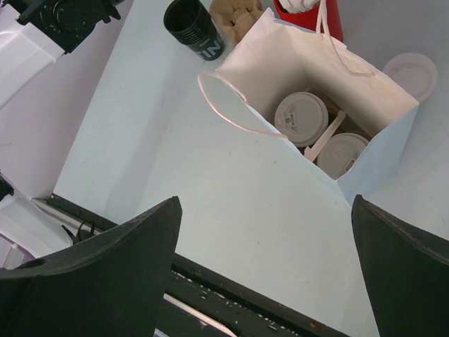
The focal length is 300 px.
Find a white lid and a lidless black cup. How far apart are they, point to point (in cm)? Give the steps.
White lid: at (302, 111), depth ≈ 49.7 cm
Lidless black cup: at (188, 21), depth ≈ 65.0 cm
Difference across the image ≈ 32.1 cm
Depth difference = 65.0 - 49.7 = 15.3 cm
Total distance = sqrt(difference across the image^2 + depth difference^2) = sqrt(32.1^2 + 15.3^2) = 35.6 cm
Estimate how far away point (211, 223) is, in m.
0.635
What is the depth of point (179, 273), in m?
0.634
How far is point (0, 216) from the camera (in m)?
0.427
